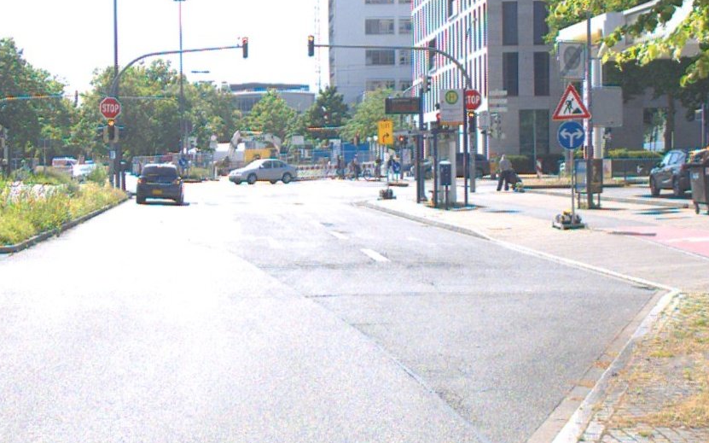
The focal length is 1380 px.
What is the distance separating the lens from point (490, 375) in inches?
405

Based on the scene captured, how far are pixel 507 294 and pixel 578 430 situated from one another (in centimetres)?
895

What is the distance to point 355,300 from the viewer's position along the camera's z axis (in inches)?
624

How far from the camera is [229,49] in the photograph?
5925 cm

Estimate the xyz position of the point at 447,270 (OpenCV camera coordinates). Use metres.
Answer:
(1.34, 0.67, 20.27)

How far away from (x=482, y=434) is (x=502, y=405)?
92 cm

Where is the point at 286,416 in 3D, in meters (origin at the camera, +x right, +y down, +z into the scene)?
(-0.41, 1.12, 8.33)

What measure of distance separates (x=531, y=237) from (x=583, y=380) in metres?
18.5

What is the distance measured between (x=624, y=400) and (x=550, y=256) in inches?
612

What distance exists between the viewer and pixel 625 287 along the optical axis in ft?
58.2

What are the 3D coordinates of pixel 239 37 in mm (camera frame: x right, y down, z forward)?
(-4984, -7586, 59102)

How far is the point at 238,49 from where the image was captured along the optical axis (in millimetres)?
59238

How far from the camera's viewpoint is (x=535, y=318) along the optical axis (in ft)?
45.9

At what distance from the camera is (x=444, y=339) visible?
12.4 m

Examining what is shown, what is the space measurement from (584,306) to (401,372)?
5546 millimetres

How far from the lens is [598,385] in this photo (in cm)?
953

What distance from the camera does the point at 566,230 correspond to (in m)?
29.8
